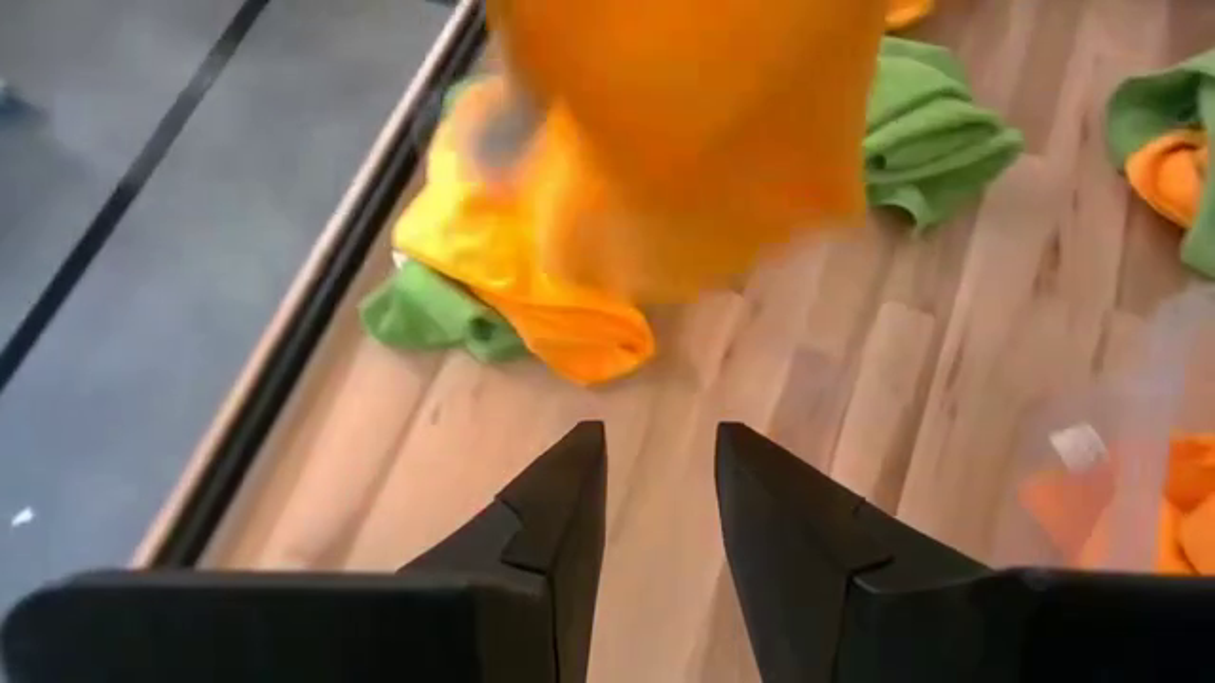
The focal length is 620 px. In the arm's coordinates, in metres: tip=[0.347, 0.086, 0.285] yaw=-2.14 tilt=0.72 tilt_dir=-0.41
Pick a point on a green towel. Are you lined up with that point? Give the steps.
Green towel: at (942, 145)
Going straight down, the gripper lands at: (693, 542)
Gap right in the image ≈ 0.175 m
Gap up in the image ≈ 0.246 m
Image right, in the arm's axes = (cos(yaw), sin(yaw)) = (cos(-2.14), sin(-2.14)) = (-0.539, -0.842)
Image up, in the arm's axes = (-sin(yaw), cos(yaw)) = (0.842, -0.539)
Move = gap right * image right + gap up * image up = 0.175 * (-0.539, -0.842) + 0.246 * (0.842, -0.539) = (0.113, -0.280) m
Goal = tip + move = (0.347, 0.086) + (0.113, -0.280) = (0.460, -0.194) m
Length of the move = sqrt(0.113^2 + (-0.280)^2) = 0.302 m
Lined up (within 0.02 m)? 0.302 >= 0.02, so no
